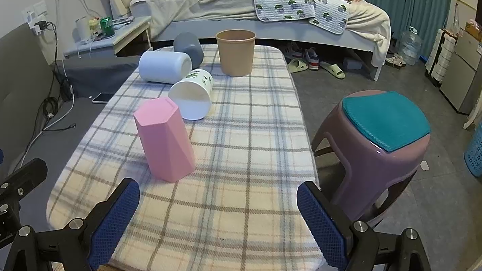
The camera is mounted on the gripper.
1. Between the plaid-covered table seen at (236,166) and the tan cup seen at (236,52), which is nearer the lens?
It looks like the plaid-covered table is nearer.
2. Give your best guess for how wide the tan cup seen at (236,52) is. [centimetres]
7.6 centimeters or so.
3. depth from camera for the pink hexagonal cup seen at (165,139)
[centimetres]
It's roughly 22.3 centimeters from the lens.
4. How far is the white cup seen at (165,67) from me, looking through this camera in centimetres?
About 40.9 centimeters from the camera.
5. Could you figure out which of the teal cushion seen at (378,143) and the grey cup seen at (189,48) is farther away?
The more distant is the grey cup.
